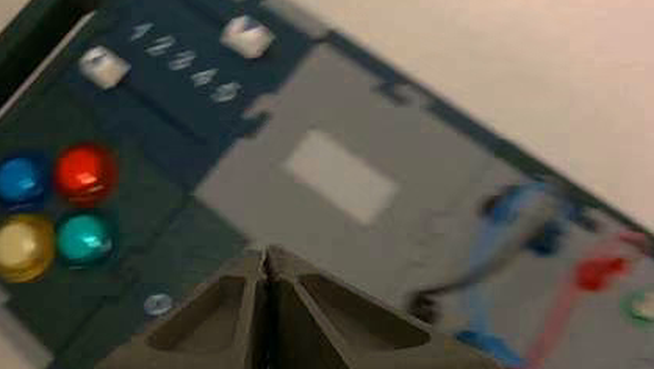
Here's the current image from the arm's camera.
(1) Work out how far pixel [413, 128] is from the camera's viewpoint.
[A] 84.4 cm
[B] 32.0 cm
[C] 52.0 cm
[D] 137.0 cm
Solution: B
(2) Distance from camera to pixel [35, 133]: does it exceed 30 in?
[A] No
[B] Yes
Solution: A
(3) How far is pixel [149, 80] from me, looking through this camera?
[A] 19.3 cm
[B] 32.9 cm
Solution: B
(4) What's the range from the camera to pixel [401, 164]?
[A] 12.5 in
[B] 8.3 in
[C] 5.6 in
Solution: A
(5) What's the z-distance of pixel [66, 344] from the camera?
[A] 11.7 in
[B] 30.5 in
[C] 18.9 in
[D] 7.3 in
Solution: A
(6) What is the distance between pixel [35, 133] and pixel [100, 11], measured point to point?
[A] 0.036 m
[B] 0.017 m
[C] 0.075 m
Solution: C
